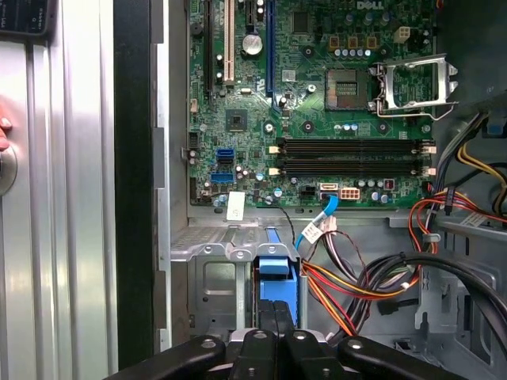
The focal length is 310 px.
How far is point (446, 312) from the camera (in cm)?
27.6
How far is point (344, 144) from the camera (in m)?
0.309
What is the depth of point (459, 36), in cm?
28.2
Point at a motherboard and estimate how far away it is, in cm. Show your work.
Location: (291, 130)
Endpoints: (188, 104), (414, 104)
Size in pixels = 414 − 188 = 226 px
Real size ≈ 22.0 cm
Depth = focal length × real size / size in pixels = 310 × 22.0 / 226 = 30.2 cm
